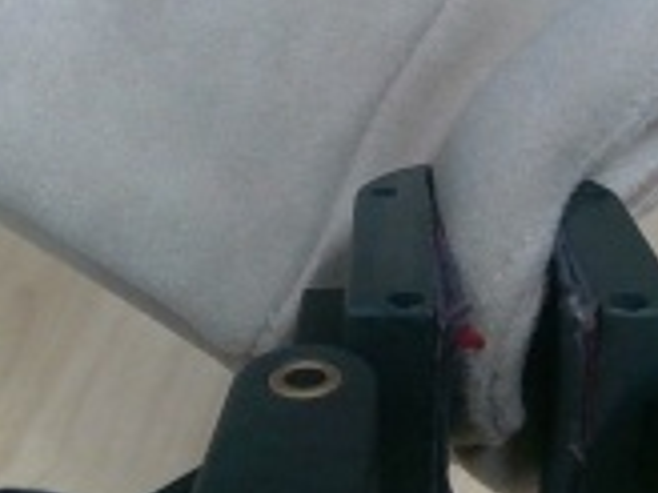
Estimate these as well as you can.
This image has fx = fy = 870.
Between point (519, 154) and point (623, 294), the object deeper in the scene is point (519, 154).
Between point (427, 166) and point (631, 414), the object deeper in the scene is point (427, 166).
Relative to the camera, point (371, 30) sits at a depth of 13 centimeters.
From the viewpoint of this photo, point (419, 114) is 12 centimeters away.
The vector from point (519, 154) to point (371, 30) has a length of 4 centimeters.
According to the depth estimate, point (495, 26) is 13 centimeters from the camera.
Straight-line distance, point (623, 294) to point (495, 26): 7 centimeters.
